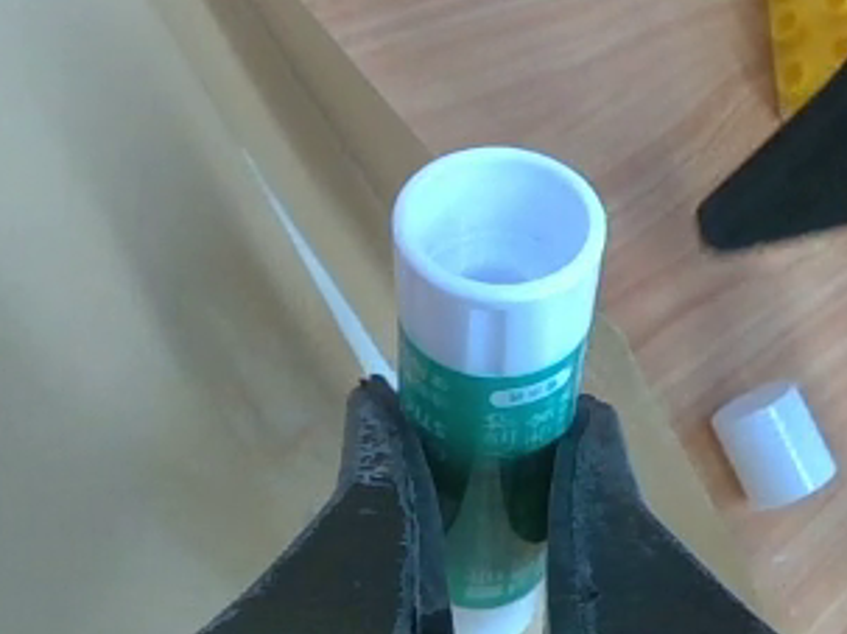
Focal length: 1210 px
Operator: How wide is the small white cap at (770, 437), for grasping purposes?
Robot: About 0.019 m
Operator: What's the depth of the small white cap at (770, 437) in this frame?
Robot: About 0.250 m
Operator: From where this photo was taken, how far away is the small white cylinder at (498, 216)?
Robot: About 0.115 m
